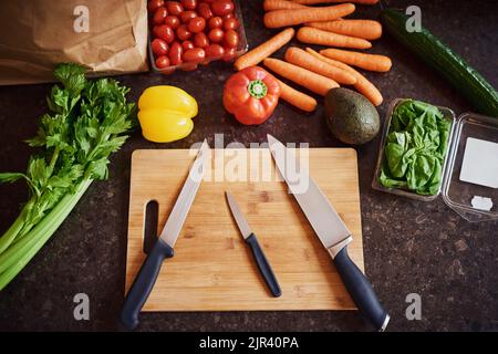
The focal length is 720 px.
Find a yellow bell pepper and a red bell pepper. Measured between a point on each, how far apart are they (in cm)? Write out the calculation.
Yellow bell pepper: pixel (166, 113), depth ≈ 108.6 cm
Red bell pepper: pixel (251, 95), depth ≈ 108.1 cm
Difference across the image ≈ 13.2 cm
Depth difference = 108.6 − 108.1 = 0.5 cm
Straight-line distance = √(difference across the image² + depth difference²) = √(13.2² + 0.5²) = 13.2 cm
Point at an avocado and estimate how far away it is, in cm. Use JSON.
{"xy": [351, 116], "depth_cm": 105.6}
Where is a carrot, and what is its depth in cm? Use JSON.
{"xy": [301, 76], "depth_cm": 114.1}
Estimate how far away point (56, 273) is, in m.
1.077
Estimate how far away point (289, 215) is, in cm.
108.1
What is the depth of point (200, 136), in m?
1.132
